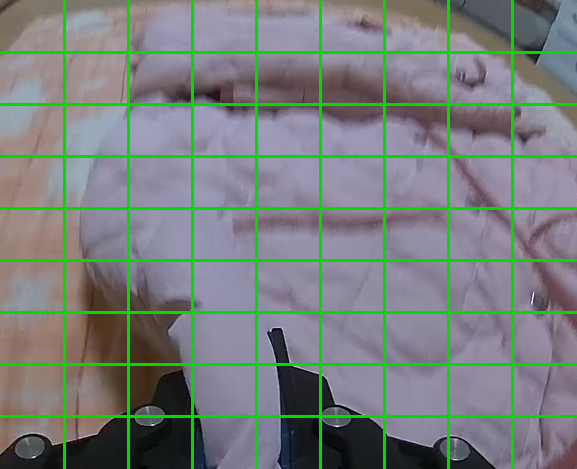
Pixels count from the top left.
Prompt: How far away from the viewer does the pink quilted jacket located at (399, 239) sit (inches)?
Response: 8.9

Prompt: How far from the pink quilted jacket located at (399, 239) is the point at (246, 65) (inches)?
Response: 7.9

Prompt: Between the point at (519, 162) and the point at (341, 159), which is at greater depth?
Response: point at (519, 162)

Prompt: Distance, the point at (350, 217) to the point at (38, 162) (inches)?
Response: 10.3

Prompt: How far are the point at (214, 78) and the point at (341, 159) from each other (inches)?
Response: 5.2

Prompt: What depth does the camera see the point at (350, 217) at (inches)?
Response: 9.3

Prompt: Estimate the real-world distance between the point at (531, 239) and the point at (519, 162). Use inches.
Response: 5.5

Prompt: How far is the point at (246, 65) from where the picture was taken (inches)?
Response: 12.4

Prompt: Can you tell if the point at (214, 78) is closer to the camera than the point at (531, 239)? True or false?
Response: false

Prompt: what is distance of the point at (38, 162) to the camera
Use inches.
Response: 11.1

